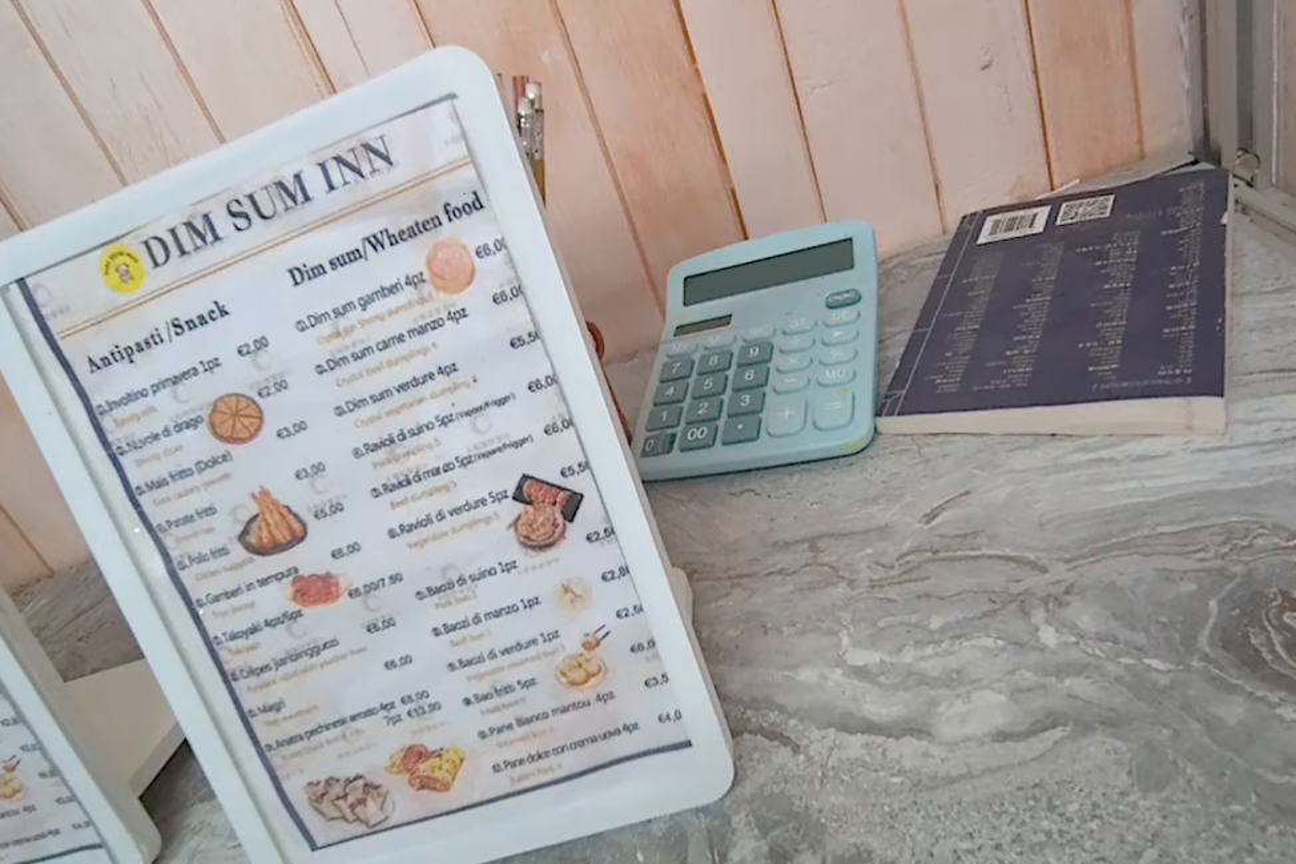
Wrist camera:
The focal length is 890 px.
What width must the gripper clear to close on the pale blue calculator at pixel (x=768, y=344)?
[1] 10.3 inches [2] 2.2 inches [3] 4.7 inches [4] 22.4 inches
3
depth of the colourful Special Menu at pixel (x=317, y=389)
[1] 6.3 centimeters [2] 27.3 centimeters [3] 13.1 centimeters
2
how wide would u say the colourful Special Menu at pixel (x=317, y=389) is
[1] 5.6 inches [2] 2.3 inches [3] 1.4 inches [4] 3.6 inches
1
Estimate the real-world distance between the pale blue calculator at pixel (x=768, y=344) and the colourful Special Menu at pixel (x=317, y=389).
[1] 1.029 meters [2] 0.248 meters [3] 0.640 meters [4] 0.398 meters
2
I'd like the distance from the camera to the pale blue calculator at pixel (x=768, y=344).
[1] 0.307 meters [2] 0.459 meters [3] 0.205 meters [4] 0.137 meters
2
